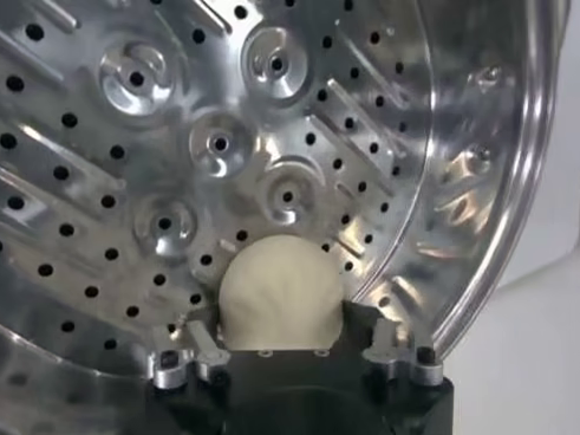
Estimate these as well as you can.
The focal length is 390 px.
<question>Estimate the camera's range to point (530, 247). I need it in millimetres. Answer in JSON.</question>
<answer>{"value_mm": 564}</answer>
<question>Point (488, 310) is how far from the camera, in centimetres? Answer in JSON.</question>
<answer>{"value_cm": 57.1}</answer>
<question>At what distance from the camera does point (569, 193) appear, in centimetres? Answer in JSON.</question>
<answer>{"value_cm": 56.6}</answer>
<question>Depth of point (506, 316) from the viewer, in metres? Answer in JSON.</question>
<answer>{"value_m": 0.571}</answer>
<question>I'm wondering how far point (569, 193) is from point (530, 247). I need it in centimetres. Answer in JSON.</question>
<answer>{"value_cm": 9.3}</answer>
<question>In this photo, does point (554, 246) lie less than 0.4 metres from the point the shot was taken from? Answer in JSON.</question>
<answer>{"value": false}</answer>
